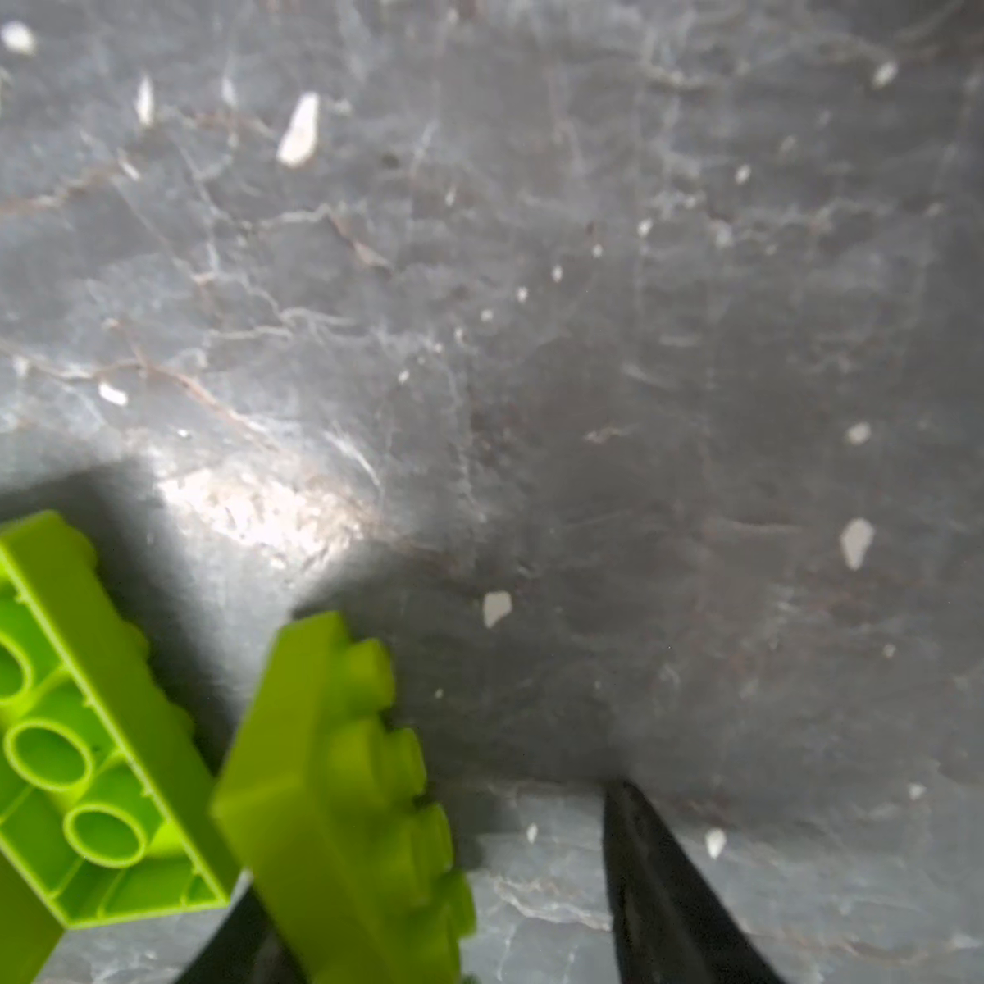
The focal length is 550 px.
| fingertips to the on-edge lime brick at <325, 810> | 4 centimeters. |
